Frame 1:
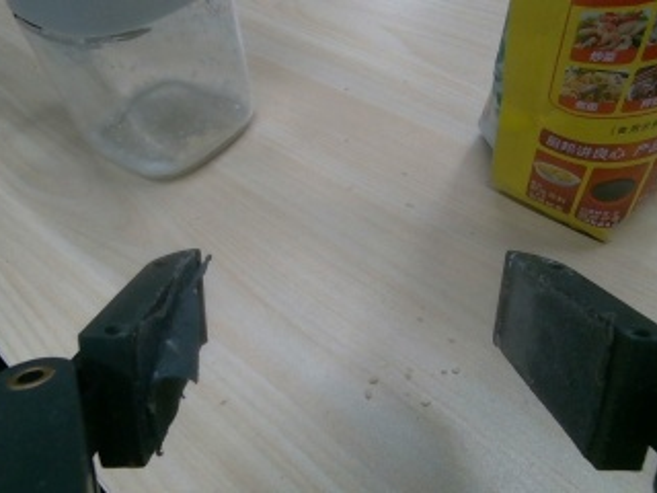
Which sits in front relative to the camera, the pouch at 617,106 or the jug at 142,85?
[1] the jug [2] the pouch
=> [2] the pouch
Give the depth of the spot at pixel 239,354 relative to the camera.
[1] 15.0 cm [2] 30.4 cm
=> [1] 15.0 cm
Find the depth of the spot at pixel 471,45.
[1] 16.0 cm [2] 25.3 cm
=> [2] 25.3 cm
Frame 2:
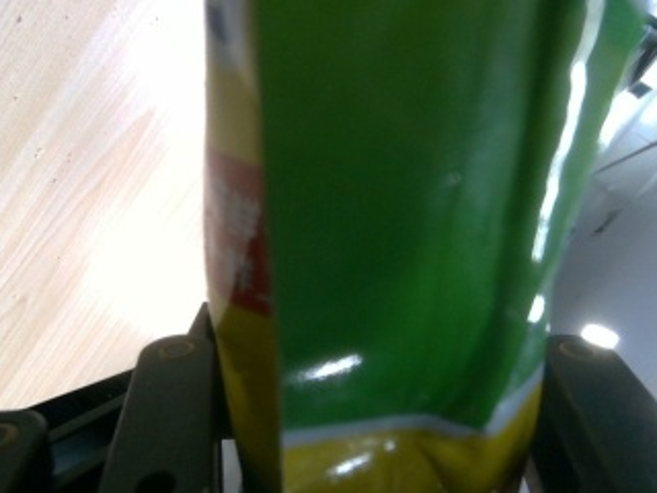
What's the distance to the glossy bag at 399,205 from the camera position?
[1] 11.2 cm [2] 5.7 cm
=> [2] 5.7 cm
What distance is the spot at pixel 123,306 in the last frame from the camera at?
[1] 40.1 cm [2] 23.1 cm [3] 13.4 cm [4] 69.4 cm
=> [1] 40.1 cm
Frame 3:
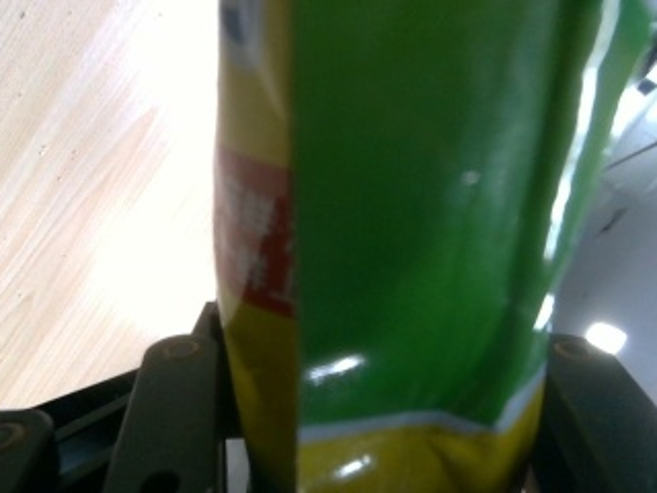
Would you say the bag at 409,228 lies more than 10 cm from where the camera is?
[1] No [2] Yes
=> [1] No
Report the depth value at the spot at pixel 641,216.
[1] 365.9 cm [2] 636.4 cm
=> [1] 365.9 cm
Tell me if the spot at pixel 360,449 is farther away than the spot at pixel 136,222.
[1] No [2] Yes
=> [1] No
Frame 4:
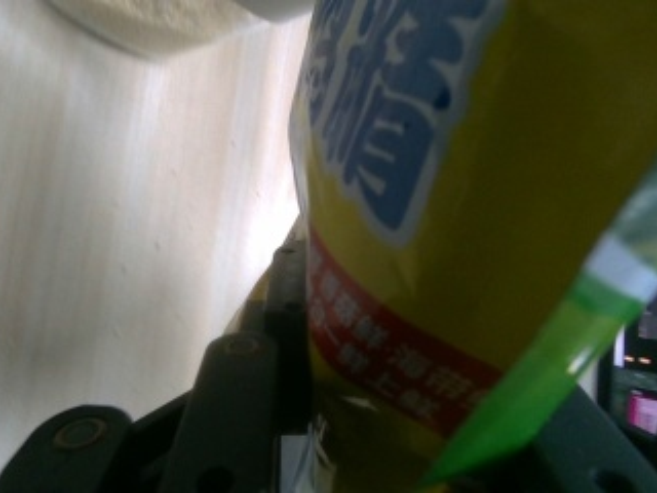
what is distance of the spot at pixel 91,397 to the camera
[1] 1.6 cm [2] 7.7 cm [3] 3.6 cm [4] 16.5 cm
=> [4] 16.5 cm
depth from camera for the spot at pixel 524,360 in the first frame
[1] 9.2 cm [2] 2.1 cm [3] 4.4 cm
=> [1] 9.2 cm
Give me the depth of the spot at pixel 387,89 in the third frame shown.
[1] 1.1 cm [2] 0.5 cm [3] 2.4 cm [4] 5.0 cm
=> [4] 5.0 cm
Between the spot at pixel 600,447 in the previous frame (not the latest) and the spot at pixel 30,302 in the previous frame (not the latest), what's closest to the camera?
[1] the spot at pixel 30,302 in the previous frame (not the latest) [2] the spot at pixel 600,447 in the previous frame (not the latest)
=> [2] the spot at pixel 600,447 in the previous frame (not the latest)
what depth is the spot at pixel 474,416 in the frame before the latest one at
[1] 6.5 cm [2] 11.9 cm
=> [1] 6.5 cm
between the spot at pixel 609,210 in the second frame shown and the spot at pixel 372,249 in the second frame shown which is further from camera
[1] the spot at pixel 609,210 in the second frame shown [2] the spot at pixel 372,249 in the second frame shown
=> [1] the spot at pixel 609,210 in the second frame shown
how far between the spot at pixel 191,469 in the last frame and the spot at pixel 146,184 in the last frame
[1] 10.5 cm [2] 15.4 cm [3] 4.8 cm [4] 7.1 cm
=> [2] 15.4 cm
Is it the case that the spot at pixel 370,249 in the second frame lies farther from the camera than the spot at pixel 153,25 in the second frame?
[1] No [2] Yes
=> [1] No
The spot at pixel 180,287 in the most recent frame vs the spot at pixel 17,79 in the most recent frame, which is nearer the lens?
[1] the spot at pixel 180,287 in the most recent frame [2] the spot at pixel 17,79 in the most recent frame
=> [2] the spot at pixel 17,79 in the most recent frame
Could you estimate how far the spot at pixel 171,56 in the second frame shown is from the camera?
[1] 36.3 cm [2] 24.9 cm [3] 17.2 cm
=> [2] 24.9 cm
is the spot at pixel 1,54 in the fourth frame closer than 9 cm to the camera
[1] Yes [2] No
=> [2] No
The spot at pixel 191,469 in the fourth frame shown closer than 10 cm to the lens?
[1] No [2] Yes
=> [2] Yes
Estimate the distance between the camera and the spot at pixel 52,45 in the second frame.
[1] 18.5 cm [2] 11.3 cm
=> [1] 18.5 cm
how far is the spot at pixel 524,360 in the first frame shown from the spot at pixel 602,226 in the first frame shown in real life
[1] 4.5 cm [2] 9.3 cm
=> [2] 9.3 cm
